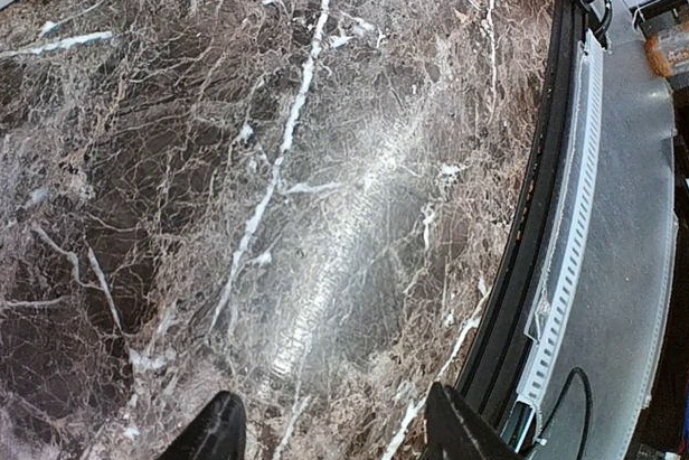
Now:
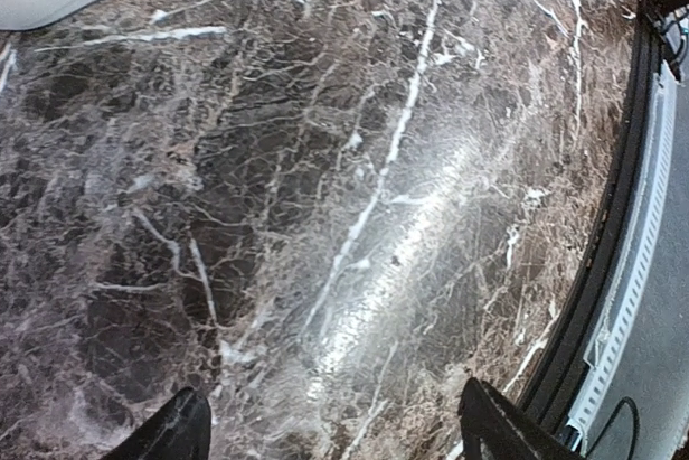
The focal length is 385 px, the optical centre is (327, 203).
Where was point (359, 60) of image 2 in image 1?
[248, 51]
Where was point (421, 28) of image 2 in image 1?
[314, 12]
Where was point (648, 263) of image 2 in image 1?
[584, 230]
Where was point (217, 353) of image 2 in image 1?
[127, 361]
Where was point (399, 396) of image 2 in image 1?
[323, 391]
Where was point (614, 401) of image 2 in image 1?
[565, 372]
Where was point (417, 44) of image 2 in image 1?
[311, 28]
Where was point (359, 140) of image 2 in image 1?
[250, 131]
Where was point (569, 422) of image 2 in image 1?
[519, 398]
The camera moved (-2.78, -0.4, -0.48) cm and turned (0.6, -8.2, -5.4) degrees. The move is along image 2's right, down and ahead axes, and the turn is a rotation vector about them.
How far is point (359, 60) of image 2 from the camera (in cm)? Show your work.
In image 1: (248, 51)
Lens distortion: too large to triangulate
Depth by eye ≈ 22.7 cm
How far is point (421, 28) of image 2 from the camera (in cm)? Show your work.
In image 1: (314, 12)
Lens distortion: too large to triangulate
Depth by eye ≈ 24.6 cm
